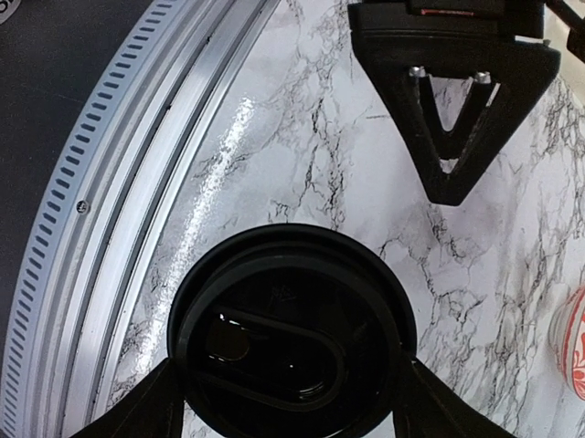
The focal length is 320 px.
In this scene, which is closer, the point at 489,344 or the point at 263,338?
the point at 263,338

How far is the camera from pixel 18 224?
219mm

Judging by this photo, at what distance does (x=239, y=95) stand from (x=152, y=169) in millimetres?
89

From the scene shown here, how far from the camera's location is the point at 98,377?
20.4 centimetres

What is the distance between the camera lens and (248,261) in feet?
0.300

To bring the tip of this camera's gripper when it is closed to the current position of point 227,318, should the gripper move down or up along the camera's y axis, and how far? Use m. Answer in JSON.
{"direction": "up", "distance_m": 0.021}

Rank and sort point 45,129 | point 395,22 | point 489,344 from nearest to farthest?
point 395,22 < point 489,344 < point 45,129

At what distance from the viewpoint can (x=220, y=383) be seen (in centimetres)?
8.8

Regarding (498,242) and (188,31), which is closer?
(498,242)

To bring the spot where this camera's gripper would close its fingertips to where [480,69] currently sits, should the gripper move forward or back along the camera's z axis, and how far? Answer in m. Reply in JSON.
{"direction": "back", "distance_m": 0.019}

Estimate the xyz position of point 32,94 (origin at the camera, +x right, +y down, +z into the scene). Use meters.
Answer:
(-0.262, -0.128, 0.237)

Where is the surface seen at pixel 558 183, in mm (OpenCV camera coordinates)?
(272, -33, 230)

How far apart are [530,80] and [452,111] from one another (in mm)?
189

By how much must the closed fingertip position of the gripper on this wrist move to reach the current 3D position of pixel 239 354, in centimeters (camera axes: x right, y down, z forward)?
(-1.5, -0.8, 0.0)

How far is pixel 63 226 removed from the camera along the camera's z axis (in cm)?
22.0

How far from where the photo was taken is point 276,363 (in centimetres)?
9.3

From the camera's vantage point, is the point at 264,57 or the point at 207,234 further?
the point at 264,57

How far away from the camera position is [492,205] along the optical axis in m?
0.225

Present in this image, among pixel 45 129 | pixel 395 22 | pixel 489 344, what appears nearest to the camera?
pixel 395 22

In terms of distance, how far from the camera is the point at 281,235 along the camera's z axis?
0.336ft

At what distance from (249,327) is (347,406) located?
4.4 centimetres

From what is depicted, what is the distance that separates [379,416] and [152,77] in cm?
28.2

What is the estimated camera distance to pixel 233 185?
224mm

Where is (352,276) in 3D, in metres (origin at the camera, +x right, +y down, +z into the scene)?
(0.020, 0.018, 0.091)

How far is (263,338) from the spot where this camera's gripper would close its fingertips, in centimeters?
1.6

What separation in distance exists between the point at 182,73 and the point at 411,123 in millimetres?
209
